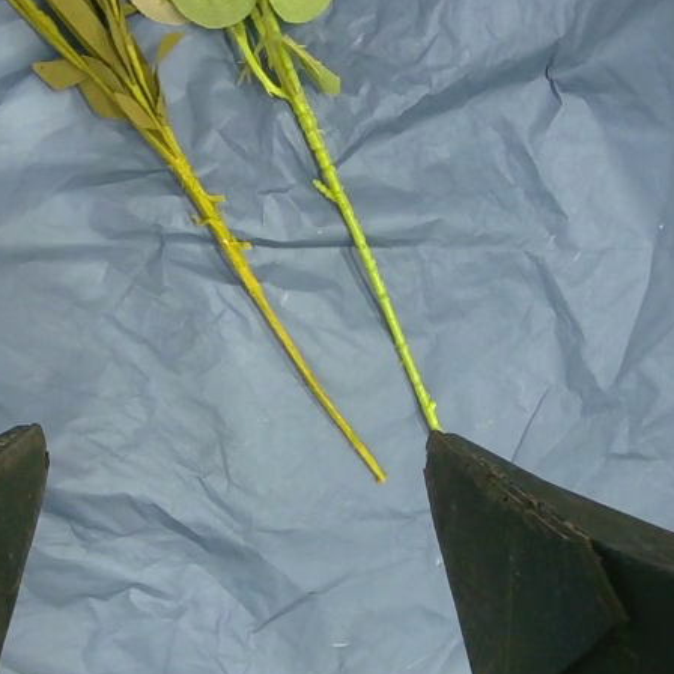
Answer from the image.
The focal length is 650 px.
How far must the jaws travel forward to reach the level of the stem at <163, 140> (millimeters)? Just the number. 167
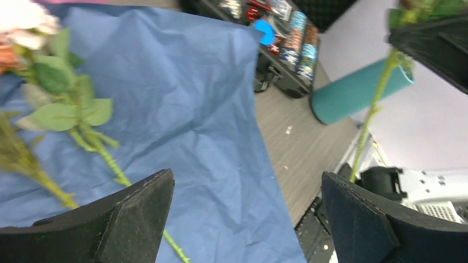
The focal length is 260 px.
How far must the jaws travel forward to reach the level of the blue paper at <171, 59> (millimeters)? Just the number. 241
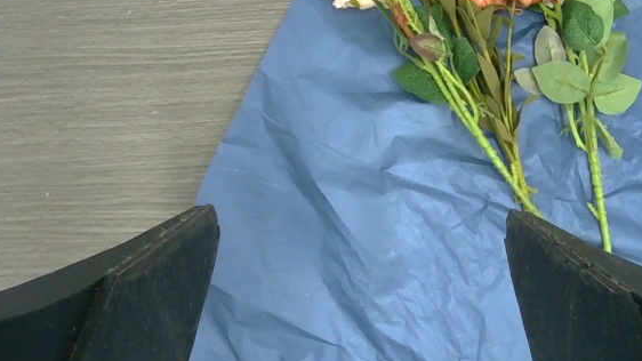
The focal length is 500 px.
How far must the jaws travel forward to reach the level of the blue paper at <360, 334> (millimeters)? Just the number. 42
